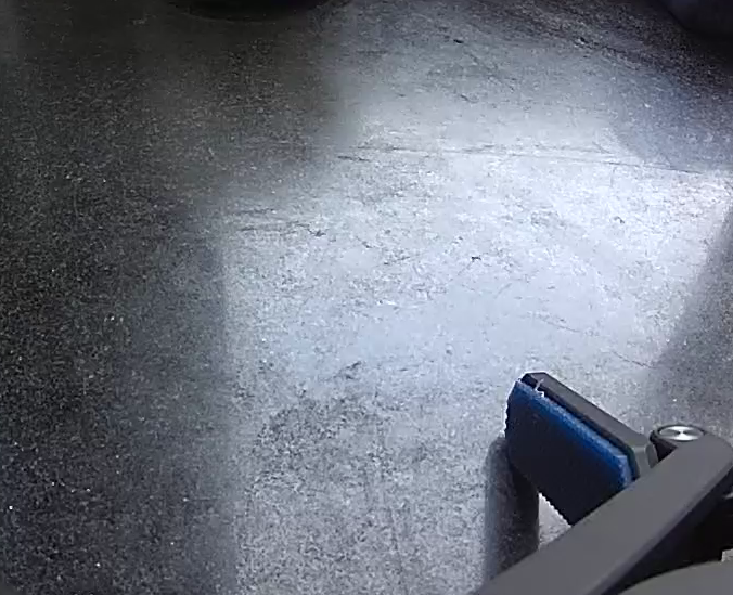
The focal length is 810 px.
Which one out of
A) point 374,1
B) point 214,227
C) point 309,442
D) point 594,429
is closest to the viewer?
point 594,429

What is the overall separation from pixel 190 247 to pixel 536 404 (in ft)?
0.296

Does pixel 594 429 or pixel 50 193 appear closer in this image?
pixel 594 429

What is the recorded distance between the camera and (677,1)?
298 millimetres

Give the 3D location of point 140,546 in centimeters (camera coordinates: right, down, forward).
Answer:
(-3.7, 4.4, 13.1)

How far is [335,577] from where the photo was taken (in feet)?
0.433

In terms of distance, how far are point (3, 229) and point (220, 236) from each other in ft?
0.177

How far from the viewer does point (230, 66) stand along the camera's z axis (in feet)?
0.803

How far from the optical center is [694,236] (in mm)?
206

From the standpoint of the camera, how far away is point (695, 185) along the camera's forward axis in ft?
0.732

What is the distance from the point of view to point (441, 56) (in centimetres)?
26.1

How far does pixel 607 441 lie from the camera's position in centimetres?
11.4

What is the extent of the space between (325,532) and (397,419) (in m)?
0.029

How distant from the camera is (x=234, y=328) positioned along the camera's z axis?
0.169 m

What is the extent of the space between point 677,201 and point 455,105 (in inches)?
2.87

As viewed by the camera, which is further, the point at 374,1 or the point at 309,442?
the point at 374,1

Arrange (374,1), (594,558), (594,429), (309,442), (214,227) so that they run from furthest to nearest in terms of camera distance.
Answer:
(374,1)
(214,227)
(309,442)
(594,429)
(594,558)

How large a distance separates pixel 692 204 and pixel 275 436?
137mm

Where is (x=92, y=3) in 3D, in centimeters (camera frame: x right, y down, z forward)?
(-10.0, -10.8, 27.2)

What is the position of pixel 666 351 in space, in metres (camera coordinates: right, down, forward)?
(0.068, 0.014, 0.176)

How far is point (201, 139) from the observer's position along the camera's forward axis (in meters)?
0.216

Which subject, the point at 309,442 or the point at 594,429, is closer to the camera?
the point at 594,429

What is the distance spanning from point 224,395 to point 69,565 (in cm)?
4.6
